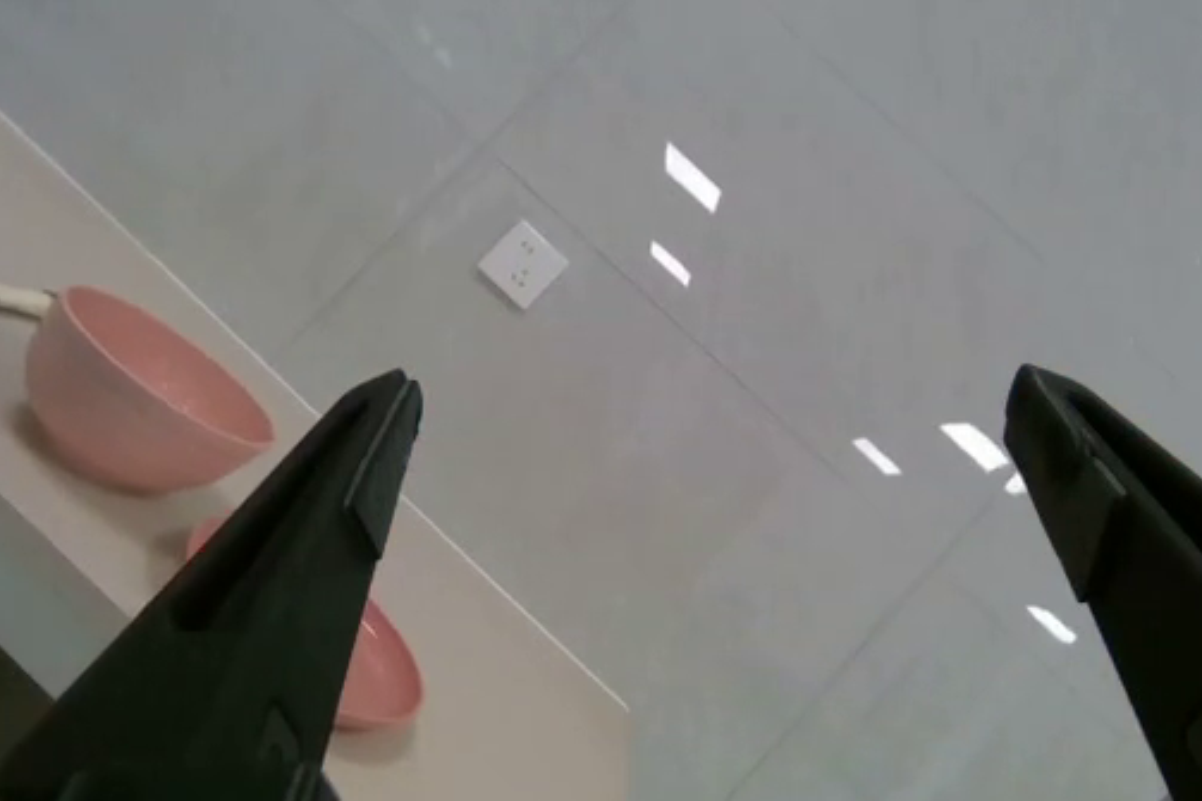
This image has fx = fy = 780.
Turning the photo upside down by flipping it top to bottom, on which side would the pink plate at <385, 692> appear, right or left?
A: left
B: right
A

Suppose the pink bowl at <151, 419> gets flicked horizontally so it crosses the whole picture before leaving. Does it go left or right?
A: left
B: right
B

Suppose the lens faces north horizontally: is the pink bowl at <151, 419> more to the west or east of the image centre?
A: west
B: east
A

